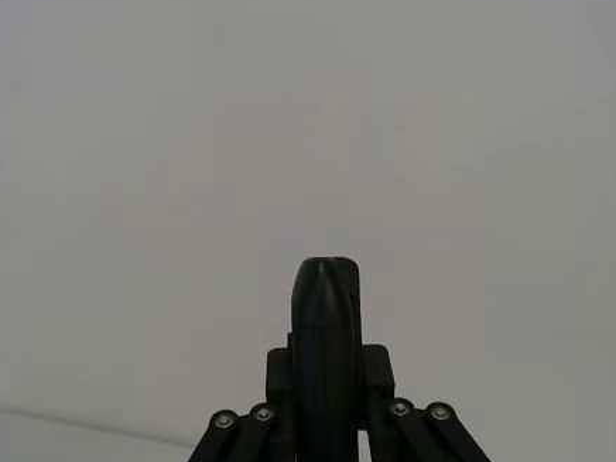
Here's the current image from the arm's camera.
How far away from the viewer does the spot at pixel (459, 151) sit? 19.0 in.
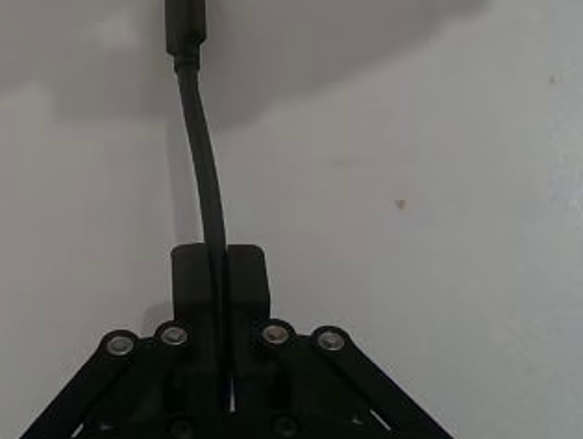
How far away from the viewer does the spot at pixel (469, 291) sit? 6.8 in.
